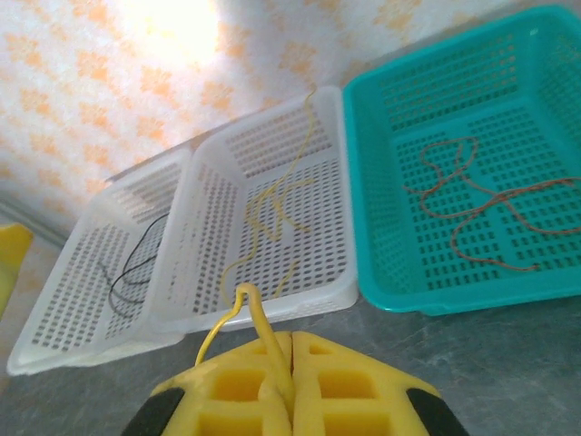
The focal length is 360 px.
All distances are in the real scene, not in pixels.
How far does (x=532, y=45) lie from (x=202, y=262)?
1.655 feet

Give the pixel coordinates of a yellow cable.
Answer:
(256, 313)

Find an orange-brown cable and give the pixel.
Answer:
(472, 200)

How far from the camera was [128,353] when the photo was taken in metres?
0.497

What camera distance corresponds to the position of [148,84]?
55.0cm

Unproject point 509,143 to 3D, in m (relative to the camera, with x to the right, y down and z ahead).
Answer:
(0.267, -0.088, 0.436)

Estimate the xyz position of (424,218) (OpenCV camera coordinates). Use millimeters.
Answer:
(158, 4, 430)

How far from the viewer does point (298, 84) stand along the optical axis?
0.537m

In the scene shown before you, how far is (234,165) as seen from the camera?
0.621m

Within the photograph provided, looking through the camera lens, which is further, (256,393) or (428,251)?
(428,251)

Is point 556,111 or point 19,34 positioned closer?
point 556,111

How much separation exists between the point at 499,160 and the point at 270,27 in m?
0.342

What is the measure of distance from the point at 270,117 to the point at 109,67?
25.3 cm

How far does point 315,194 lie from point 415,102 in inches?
7.62

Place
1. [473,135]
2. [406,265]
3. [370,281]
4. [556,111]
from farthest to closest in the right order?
[473,135]
[556,111]
[406,265]
[370,281]

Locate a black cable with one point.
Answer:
(136, 264)

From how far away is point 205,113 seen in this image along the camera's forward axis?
1.918 ft

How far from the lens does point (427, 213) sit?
0.429 meters

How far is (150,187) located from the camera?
26.40 inches

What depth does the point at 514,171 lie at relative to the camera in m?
0.411
